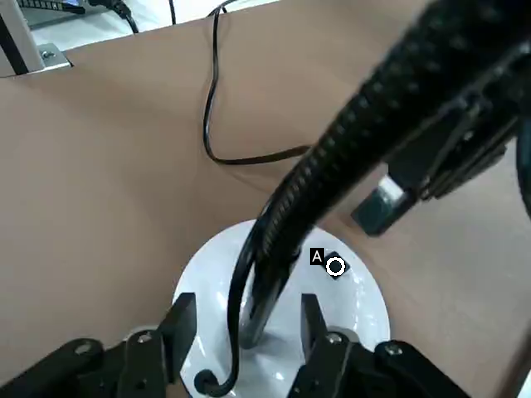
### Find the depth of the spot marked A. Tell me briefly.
Roughly 21.9 centimetres from the viewpoint.

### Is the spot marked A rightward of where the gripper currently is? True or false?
true

